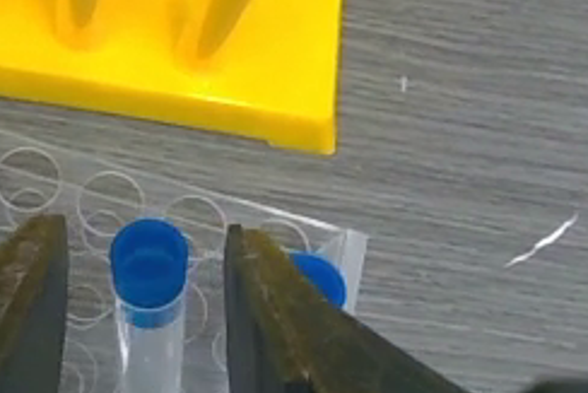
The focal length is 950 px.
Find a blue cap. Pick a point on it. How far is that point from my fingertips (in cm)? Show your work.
Where the fingertips would meet: pixel (140, 242), depth ≈ 14.9 cm
Blue cap: pixel (145, 249), depth ≈ 14.8 cm
Forward = object depth - fingertip depth = 14.8 - 14.9 = -0.1 cm
Right of the fingertips ≈ 0.1 cm
Down from the fingertips ≈ 0.1 cm
Total distance = √(forward² + right² + down²) = √((-0.1)² + 0.1² + 0.1²) = 0.2 cm
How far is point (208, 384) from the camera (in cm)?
22.7
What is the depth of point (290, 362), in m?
0.089
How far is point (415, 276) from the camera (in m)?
0.243
